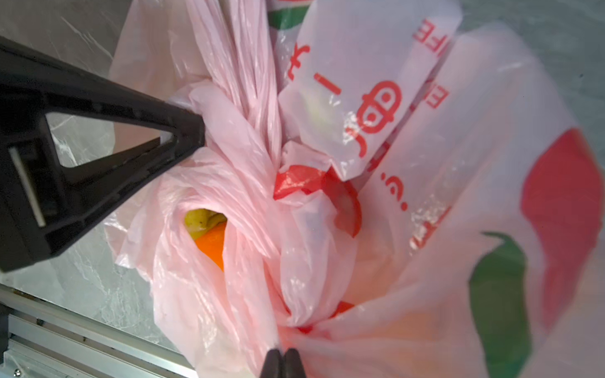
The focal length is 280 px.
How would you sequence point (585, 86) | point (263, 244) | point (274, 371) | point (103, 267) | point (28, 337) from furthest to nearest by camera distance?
point (28, 337), point (103, 267), point (585, 86), point (263, 244), point (274, 371)

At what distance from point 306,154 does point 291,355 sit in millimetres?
78

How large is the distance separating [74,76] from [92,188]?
0.136 ft

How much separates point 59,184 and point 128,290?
0.21 metres

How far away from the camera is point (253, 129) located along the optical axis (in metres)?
0.13

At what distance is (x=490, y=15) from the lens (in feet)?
0.60

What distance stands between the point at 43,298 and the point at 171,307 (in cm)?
27.8

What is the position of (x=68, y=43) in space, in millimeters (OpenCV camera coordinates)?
(-233, -135, 268)

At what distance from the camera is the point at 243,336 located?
0.365 feet

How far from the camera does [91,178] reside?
0.12 m

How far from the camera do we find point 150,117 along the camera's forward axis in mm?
112

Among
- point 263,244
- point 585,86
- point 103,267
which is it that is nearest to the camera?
point 263,244

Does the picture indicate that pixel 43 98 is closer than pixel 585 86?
Yes

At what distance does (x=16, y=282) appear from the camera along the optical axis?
298 mm

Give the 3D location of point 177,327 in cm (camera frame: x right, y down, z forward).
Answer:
(-6.5, 6.7, 13.6)

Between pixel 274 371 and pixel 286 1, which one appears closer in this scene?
pixel 274 371

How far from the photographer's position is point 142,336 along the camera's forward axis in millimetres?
257

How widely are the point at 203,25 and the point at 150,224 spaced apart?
9.4cm

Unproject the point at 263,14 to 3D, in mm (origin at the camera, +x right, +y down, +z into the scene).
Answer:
(-18, -71, 125)

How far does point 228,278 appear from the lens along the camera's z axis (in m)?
0.12

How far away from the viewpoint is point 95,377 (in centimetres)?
27.5

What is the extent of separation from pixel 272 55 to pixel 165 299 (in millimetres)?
124

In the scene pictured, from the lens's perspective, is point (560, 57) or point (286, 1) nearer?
point (286, 1)
